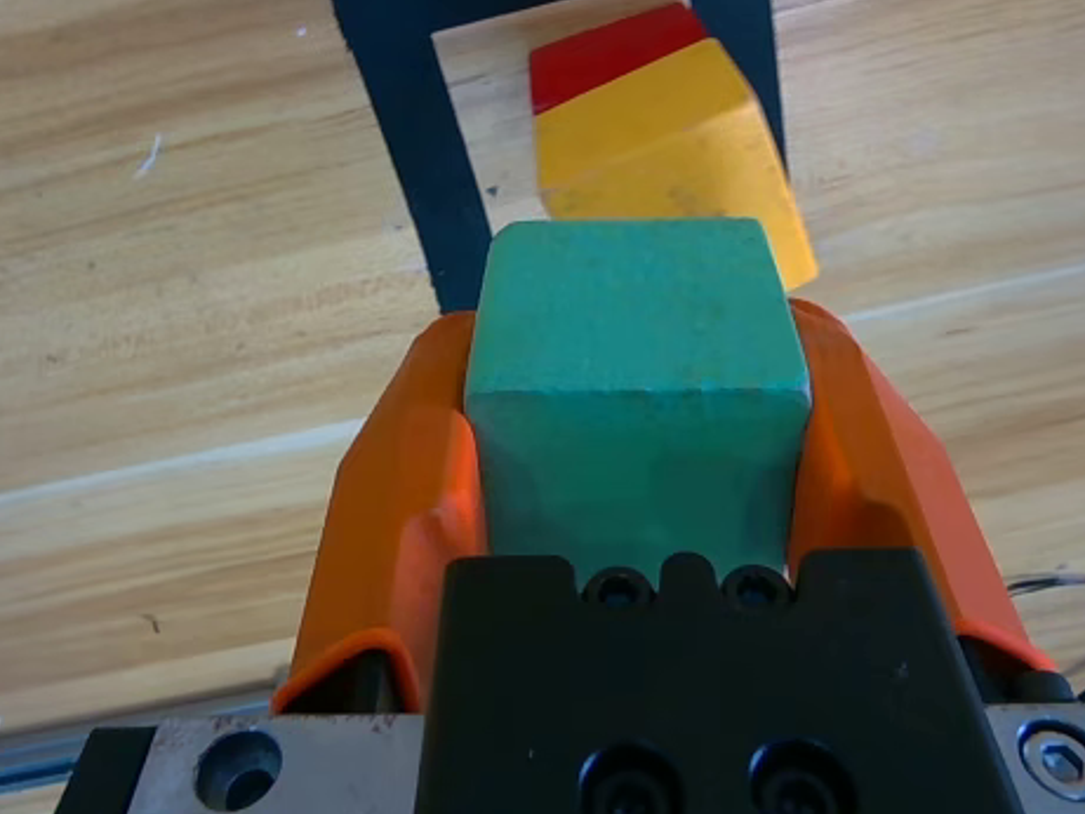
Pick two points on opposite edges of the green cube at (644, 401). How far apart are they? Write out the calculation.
Actual size: about 4.2 cm
Endpoints: (464, 401), (810, 401)
Apparent size = 810 - 464 = 346 px
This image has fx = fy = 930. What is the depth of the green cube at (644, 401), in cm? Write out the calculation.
Distance from the camera = focal length * actual size / apparent size = 930 * 4.2 / 346 = 11.3 cm
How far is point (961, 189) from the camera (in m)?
0.255
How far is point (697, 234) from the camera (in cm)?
13.2
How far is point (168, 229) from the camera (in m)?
0.247
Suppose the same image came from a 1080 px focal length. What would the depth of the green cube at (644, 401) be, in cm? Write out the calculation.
Distance from the camera = focal length * actual size / apparent size = 1080 * 4.2 / 346 = 13.1 cm
